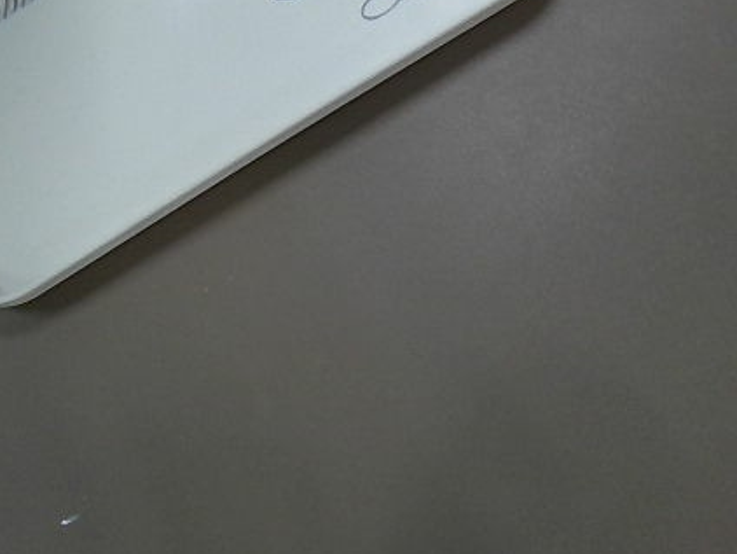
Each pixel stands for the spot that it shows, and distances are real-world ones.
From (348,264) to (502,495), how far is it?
106 millimetres

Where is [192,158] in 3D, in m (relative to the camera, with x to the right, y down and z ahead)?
(-0.078, -0.053, 0.356)

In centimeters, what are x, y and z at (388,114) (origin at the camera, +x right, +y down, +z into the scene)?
(0.8, -6.8, 34.2)

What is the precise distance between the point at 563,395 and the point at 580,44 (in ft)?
0.475

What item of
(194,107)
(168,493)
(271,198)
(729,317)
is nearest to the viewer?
(729,317)

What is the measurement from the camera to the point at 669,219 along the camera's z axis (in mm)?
298

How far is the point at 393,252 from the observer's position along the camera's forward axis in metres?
0.318

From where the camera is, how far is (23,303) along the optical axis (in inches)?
13.80

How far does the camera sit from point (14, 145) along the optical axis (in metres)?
0.384

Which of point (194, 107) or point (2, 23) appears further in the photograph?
point (2, 23)

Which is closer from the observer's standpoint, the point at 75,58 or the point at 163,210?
the point at 163,210

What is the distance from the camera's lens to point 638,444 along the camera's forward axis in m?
0.271

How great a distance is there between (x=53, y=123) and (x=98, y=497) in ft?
0.602

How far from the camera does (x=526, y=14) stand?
345mm

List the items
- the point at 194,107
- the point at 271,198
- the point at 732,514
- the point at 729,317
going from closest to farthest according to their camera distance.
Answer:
the point at 732,514 → the point at 729,317 → the point at 271,198 → the point at 194,107

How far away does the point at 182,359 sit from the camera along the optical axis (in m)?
0.322

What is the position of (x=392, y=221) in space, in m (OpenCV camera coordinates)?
(0.009, -0.022, 0.323)

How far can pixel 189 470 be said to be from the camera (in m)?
0.303

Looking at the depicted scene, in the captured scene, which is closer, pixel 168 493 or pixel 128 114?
pixel 168 493

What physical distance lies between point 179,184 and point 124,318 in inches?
2.51

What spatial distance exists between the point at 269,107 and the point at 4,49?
0.524 ft

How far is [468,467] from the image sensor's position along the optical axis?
0.280m

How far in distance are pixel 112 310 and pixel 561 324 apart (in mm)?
184
